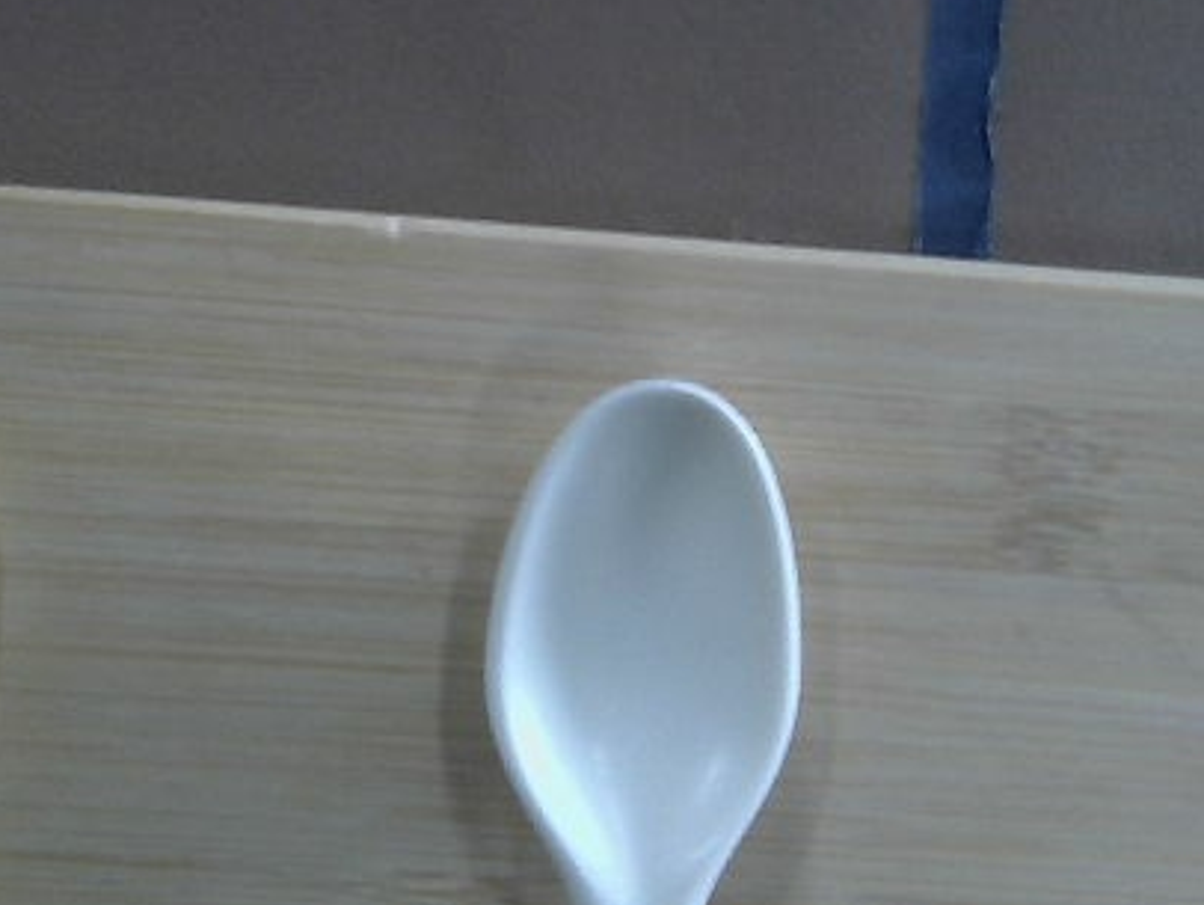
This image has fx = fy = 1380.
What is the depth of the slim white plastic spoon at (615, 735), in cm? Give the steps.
Actual span ≈ 3.1 cm
Edge pixels: (496, 735), (790, 735)
Span in the image = 790 - 496 = 294 px
Distance = focal length × actual span / span in the image = 1380 × 3.1 / 294 = 14.6 cm
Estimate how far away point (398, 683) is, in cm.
15.5
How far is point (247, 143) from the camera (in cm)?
16.6
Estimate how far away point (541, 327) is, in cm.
15.5
